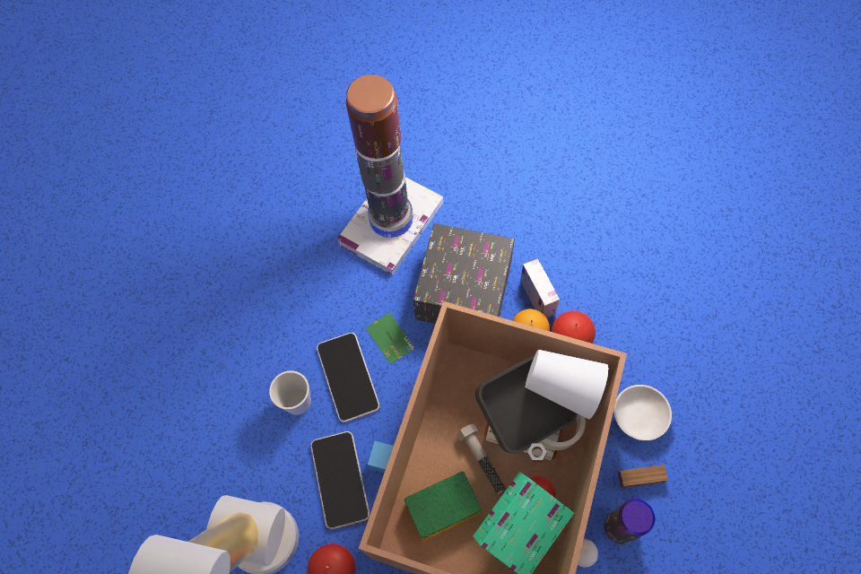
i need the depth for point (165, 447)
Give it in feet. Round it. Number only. 4
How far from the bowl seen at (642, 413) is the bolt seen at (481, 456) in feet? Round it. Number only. 1
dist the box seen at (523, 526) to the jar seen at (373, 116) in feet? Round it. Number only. 2
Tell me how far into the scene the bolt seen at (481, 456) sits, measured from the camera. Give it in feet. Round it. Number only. 4
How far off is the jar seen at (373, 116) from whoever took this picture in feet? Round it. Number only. 4
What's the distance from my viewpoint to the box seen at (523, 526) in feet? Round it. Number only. 4
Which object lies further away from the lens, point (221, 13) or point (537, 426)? point (221, 13)
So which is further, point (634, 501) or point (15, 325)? point (15, 325)
